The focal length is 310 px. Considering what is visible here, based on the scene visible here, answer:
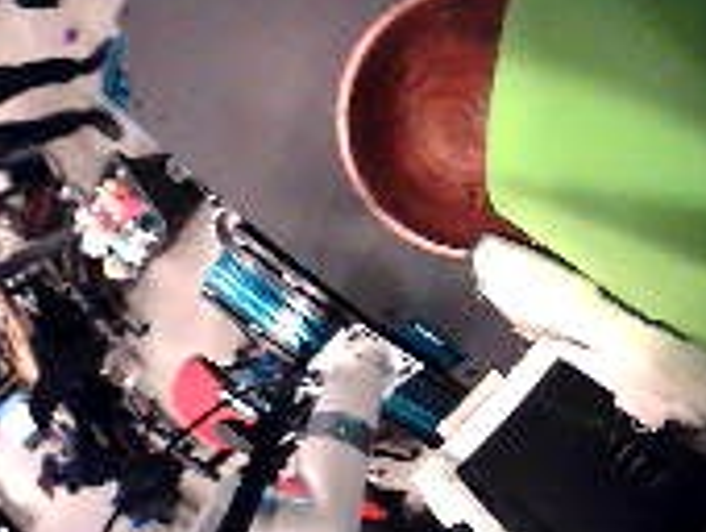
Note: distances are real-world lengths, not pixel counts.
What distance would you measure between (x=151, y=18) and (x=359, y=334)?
52.7cm

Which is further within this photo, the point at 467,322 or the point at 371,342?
the point at 371,342

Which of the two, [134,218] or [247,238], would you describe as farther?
[134,218]

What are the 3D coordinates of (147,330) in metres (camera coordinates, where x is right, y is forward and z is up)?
(-1.721, 2.411, -0.547)

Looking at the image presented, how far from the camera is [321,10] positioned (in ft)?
0.794

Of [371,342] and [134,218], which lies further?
[134,218]

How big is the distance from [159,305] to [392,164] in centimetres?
252.4

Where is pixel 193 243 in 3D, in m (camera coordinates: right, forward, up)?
(-0.983, 1.859, 0.129)

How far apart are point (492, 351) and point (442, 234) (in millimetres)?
203

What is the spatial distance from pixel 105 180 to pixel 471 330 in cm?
159.0

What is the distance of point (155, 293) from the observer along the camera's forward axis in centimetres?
218.2

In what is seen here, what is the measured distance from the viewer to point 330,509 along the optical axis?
1.028 ft

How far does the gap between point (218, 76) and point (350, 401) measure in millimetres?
443

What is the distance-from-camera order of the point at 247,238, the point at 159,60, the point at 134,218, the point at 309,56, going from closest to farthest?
the point at 309,56
the point at 159,60
the point at 247,238
the point at 134,218

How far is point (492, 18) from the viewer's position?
164mm

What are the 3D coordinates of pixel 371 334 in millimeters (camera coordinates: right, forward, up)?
(28, 493, -108)

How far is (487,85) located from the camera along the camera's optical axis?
215mm

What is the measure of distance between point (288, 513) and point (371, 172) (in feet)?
1.206

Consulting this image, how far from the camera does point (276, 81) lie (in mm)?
283

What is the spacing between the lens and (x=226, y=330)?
6.927 feet

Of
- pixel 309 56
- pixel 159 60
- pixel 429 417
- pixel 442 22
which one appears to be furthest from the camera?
pixel 429 417

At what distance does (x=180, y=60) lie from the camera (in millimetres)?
297

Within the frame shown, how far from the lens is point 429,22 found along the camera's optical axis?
6.68 inches
